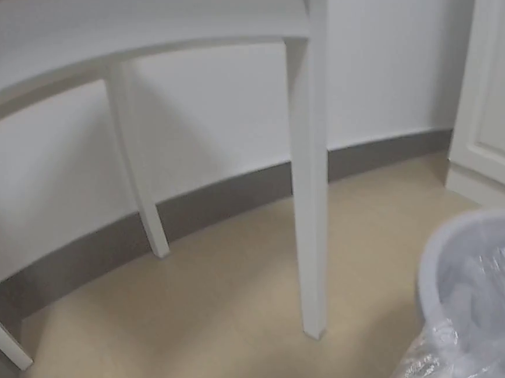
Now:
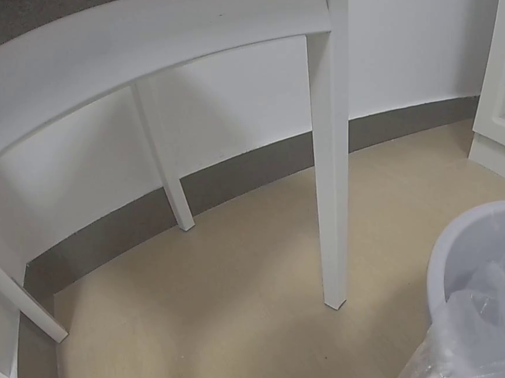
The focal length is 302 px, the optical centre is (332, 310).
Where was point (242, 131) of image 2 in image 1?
[220, 157]
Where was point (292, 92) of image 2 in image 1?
[272, 120]
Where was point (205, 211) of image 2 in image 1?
[181, 239]
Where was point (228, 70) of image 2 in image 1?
[208, 96]
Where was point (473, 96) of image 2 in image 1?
[447, 128]
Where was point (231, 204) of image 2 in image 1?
[208, 233]
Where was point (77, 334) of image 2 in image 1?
[43, 362]
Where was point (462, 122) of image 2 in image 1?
[437, 153]
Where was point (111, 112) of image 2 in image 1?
[89, 132]
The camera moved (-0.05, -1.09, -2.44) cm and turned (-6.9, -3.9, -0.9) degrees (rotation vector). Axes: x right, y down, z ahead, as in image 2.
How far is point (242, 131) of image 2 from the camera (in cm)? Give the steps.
In image 1: (220, 157)
Lens distortion: too large to triangulate
Estimated depth: about 56.1 cm
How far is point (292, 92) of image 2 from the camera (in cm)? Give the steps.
In image 1: (272, 120)
Lens distortion: too large to triangulate
Estimated depth: about 56.2 cm
